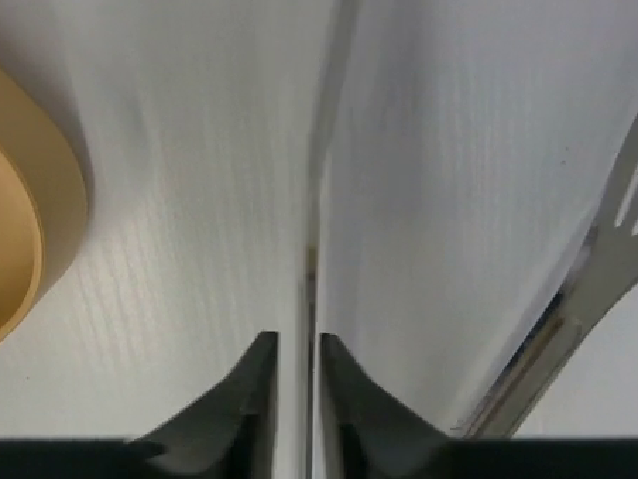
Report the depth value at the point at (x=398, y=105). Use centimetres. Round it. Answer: The camera is 17 centimetres from the point at (x=398, y=105).
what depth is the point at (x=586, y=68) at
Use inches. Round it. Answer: I'd say 7 inches.
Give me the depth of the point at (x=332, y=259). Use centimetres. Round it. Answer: It's about 19 centimetres away.
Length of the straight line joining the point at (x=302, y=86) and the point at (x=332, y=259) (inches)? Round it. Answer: About 2 inches apart.
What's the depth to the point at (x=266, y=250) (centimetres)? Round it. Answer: It's about 19 centimetres away.
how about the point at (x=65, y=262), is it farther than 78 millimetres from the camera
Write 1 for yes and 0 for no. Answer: 1
